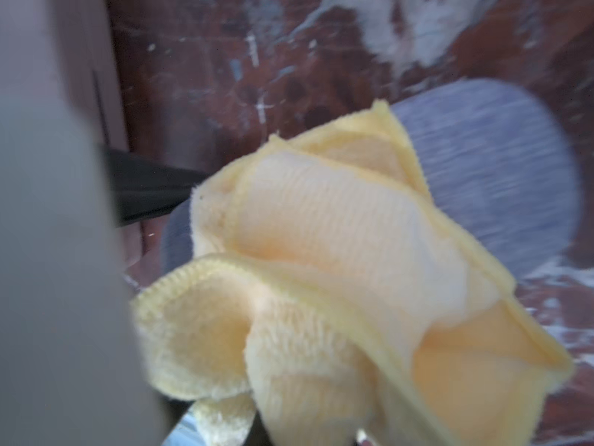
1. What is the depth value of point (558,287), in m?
Roughly 0.104 m.
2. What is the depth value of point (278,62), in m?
Roughly 0.111 m.
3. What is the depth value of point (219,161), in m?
Roughly 0.139 m.
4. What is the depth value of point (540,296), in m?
Roughly 0.107 m.
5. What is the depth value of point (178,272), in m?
Roughly 0.059 m.
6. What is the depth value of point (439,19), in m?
Roughly 0.088 m.
